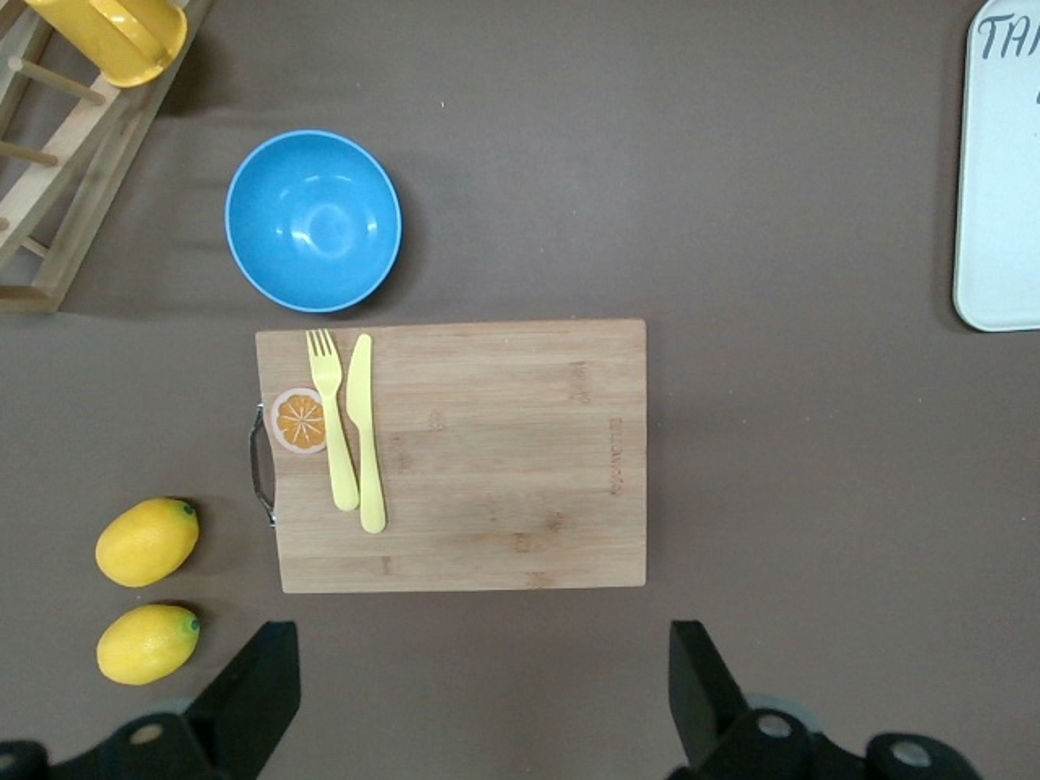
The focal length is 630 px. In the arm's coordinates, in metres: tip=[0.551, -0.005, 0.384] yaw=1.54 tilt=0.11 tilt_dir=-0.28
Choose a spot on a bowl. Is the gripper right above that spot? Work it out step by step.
Bowl: pixel (312, 210)
Where the gripper would land: (525, 383)
Gap right in the image ≈ -0.170 m
Gap up in the image ≈ 0.146 m
Image right, in the arm's axes = (cos(yaw), sin(yaw)) = (cos(1.54), sin(1.54)) = (0.031, 1.000)
Image up, in the arm's axes = (-sin(yaw), cos(yaw)) = (-1.000, 0.031)
Move = gap right × image right + gap up × image up = -0.170 × (0.031, 1.000) + 0.146 × (-1.000, 0.031) = (-0.151, -0.165) m
Target = tip + move = (0.551, -0.005) + (-0.151, -0.165) = (0.400, -0.170) m
Length of the move = √((-0.151)² + (-0.165)²) = 0.224 m
Lined up (within 0.02 m)? 0.224 ≥ 0.02, so no
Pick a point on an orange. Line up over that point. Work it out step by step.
Orange: pixel (298, 418)
Where the gripper would land: (525, 383)
Gap right in the image ≈ -0.194 m
Gap up in the image ≈ -0.026 m
Image right, in the arm's axes = (cos(yaw), sin(yaw)) = (cos(1.54), sin(1.54)) = (0.031, 1.000)
Image up, in the arm's axes = (-sin(yaw), cos(yaw)) = (-1.000, 0.031)
Move = gap right × image right + gap up × image up = -0.194 × (0.031, 1.000) + (-0.026) × (-1.000, 0.031) = (0.020, -0.195) m
Target = tip + move = (0.551, -0.005) + (0.020, -0.195) = (0.571, -0.200) m
Length of the move = √(0.020² + (-0.195)²) = 0.196 m
Lined up before the move (within 0.02 m)? 0.196 ≥ 0.02, so no
